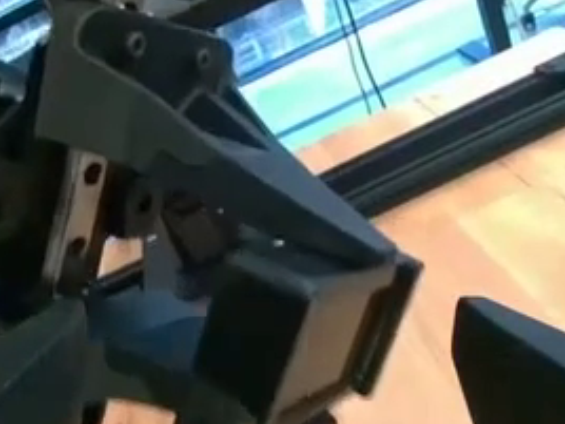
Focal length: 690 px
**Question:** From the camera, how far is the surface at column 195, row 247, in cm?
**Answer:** about 55.0 centimeters

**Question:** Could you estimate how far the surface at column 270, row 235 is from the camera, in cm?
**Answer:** about 13.3 centimeters

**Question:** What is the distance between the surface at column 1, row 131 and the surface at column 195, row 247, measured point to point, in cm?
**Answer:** about 39.5 centimeters

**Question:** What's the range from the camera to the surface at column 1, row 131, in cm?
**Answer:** about 15.7 centimeters

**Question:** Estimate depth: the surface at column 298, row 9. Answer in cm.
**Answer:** about 337.0 centimeters

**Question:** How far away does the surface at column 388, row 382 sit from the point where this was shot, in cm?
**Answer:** about 40.8 centimeters

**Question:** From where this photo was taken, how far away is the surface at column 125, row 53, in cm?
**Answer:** about 14.7 centimeters

